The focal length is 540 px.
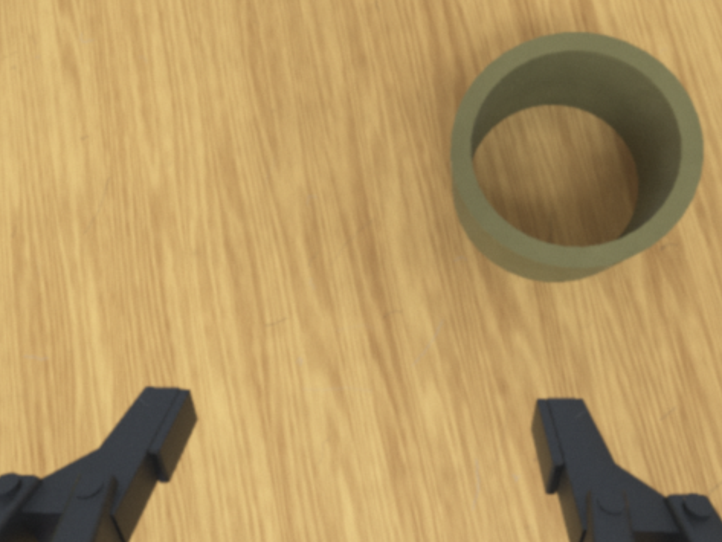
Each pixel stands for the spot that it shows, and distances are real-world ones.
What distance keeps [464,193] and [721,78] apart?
5.61 inches

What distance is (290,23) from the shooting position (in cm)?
27.3

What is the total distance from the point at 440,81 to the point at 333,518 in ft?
0.674

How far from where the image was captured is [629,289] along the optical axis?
0.227 metres

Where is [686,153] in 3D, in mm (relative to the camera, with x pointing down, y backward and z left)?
(-42, -185, -117)

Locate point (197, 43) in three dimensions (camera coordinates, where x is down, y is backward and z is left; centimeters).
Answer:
(-11.7, -28.1, 8.3)

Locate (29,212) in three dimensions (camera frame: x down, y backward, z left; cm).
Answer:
(-2.9, -28.4, 16.6)

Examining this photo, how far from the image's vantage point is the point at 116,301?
0.269m

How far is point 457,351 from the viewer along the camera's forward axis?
0.778ft

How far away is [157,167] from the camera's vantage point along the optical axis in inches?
10.83

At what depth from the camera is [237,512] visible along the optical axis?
9.67 inches

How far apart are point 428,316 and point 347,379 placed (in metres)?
0.046

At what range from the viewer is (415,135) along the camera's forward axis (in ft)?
0.832

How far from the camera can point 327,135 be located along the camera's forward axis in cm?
26.2

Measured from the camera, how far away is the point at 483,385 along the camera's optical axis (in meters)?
0.233
